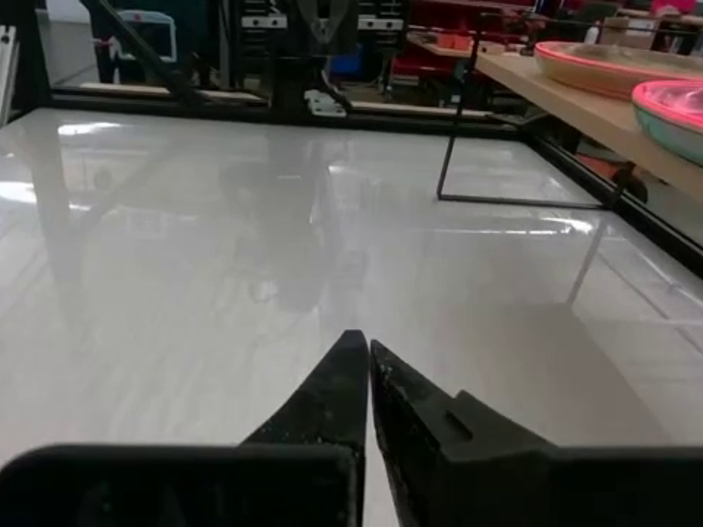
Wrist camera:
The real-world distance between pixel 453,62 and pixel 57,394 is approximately 317.8 centimeters.
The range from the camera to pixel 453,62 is 301.5 centimeters.
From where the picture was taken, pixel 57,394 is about 23.5 centimeters away.
